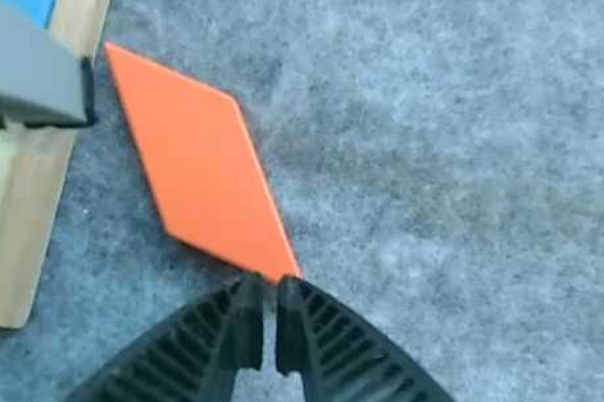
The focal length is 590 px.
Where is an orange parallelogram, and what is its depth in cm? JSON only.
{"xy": [198, 164], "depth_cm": 13.5}
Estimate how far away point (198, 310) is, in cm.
11.1
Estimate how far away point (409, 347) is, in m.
0.14
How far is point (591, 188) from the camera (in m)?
0.15
